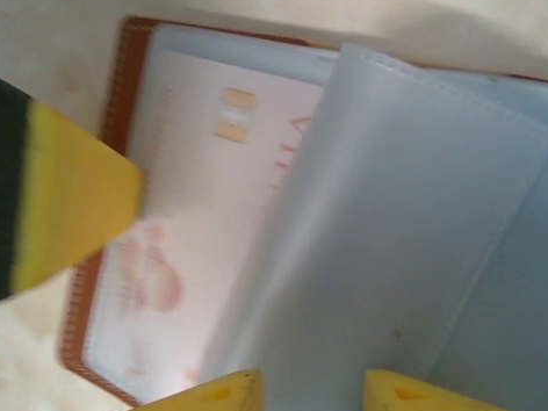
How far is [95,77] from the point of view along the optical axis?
0.14 meters

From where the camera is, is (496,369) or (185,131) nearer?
(496,369)

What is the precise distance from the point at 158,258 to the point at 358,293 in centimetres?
5.7

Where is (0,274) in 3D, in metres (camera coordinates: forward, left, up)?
(0.083, 0.048, -0.012)

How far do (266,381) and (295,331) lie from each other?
0.042 feet

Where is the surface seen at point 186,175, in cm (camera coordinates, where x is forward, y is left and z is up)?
(11.7, 2.2, 0.7)

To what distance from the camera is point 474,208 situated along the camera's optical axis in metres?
0.08

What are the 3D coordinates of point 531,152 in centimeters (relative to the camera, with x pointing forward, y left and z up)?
(8.3, -4.8, 1.0)

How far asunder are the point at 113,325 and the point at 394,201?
9.3cm

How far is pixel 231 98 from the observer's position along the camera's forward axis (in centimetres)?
11.0

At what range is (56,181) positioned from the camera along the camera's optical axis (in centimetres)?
8.8

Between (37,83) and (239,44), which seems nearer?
(239,44)

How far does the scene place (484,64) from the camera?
3.52 inches

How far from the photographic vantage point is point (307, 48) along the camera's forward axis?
10.8cm

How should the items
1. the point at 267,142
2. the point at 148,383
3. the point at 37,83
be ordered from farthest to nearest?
1. the point at 37,83
2. the point at 148,383
3. the point at 267,142

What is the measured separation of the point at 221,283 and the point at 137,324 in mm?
33

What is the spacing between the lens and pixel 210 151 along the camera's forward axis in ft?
0.37

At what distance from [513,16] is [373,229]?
0.05 meters

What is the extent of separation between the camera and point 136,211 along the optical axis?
125 millimetres

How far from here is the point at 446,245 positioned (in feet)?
0.28

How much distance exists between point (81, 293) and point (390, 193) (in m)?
0.10

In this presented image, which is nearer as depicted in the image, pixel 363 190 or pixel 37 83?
pixel 363 190

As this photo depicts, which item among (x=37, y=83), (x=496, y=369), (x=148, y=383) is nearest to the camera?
(x=496, y=369)
